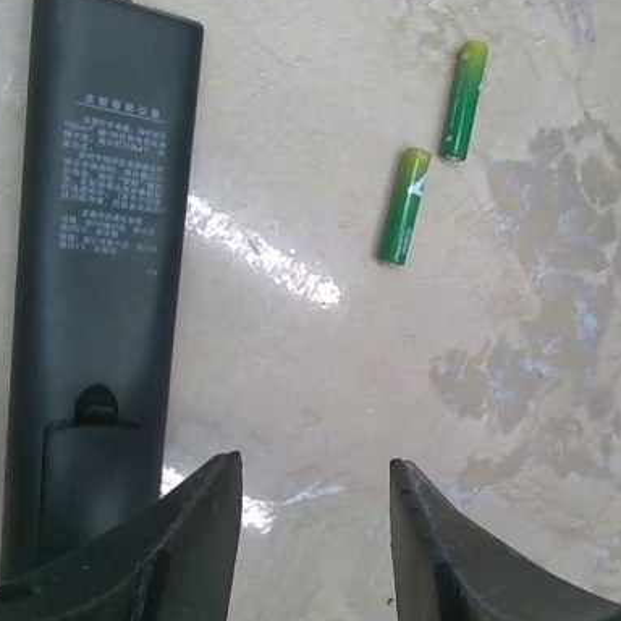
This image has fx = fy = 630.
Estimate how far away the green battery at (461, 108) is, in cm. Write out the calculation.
Physical size ≈ 4.4 cm
Edges: (452, 158), (475, 41)
Size in the image = √((475 - 452)² + (158 - 41)²) = 119 px
Distance = focal length × physical size / size in the image = 630 × 4.4 / 119 = 23.3 cm
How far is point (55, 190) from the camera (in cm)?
17.5
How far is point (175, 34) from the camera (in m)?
0.183
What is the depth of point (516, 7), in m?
0.251
